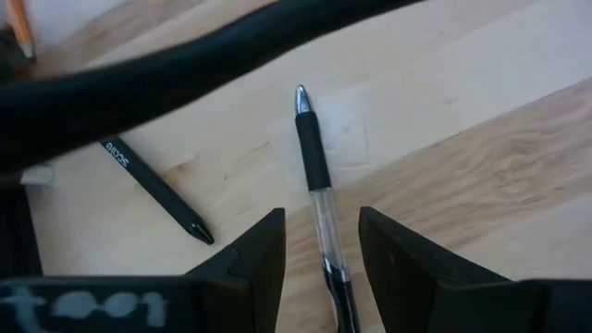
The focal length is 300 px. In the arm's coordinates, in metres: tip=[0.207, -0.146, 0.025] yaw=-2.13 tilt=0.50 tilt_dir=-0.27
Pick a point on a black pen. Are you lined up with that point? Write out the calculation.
Black pen: at (336, 268)
Spot straight below the gripper: (331, 218)
Offset right in the picture ≈ 0.002 m
Offset up in the picture ≈ -0.024 m
Picture right, in the arm's axes = (cos(yaw), sin(yaw)) = (cos(-2.13), sin(-2.13)) = (-0.531, -0.848)
Picture up, in the arm's axes = (-sin(yaw), cos(yaw)) = (0.848, -0.531)
Move = offset right × picture right + offset up × picture up = 0.002 × (-0.531, -0.848) + (-0.024) × (0.848, -0.531) = (-0.021, 0.011) m
New position = tip + move = (0.207, -0.146) + (-0.021, 0.011) = (0.186, -0.135) m
Distance to move = √((-0.021)² + 0.011²) = 0.024 m
Lined up (within 0.02 m)? 0.024 ≥ 0.02, so no
